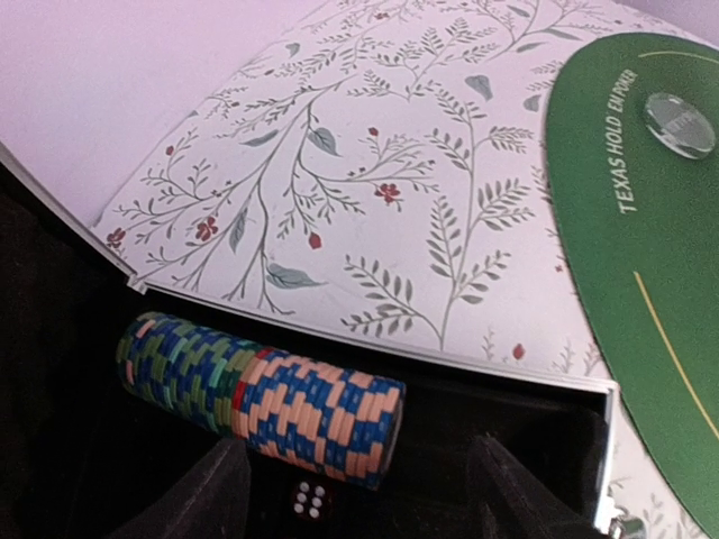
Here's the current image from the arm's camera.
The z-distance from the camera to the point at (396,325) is 0.169 m.
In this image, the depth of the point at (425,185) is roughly 0.204 m.
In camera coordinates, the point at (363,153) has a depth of 0.222 m.
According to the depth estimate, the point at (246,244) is 0.202 m from the camera.
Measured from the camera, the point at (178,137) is 0.262 m away.
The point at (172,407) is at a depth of 0.127 m.
